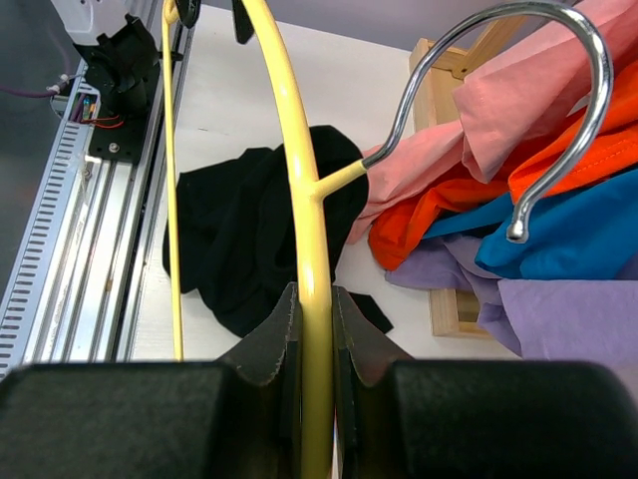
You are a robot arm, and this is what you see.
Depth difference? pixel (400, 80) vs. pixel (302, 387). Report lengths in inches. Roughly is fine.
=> 27 inches, approximately.
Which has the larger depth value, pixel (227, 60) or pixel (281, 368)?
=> Pixel (227, 60) is further away.
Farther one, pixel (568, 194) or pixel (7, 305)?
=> The farther one is pixel (7, 305).
